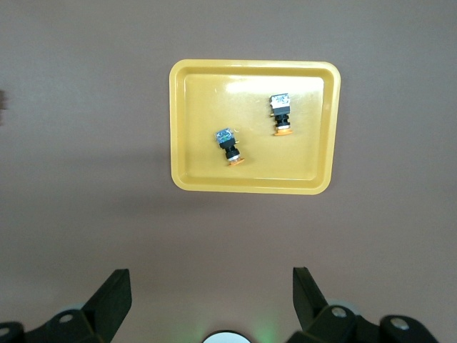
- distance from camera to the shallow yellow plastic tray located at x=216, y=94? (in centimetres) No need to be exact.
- roughly 57 cm
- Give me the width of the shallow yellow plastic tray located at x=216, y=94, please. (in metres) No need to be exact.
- roughly 0.33 m
